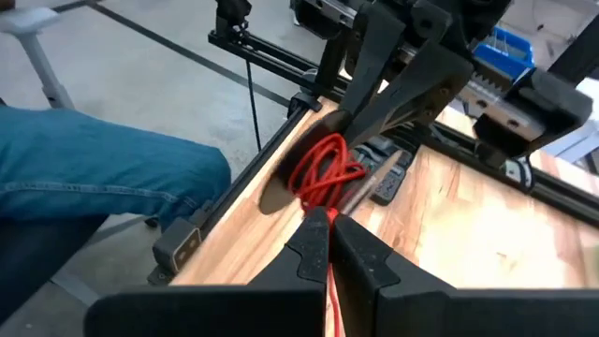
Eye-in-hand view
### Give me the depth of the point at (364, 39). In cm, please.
16.7

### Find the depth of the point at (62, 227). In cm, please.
57.2

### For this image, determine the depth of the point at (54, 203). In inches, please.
21.5

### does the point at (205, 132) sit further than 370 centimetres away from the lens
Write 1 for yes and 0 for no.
0

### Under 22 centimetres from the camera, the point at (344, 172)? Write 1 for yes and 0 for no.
1

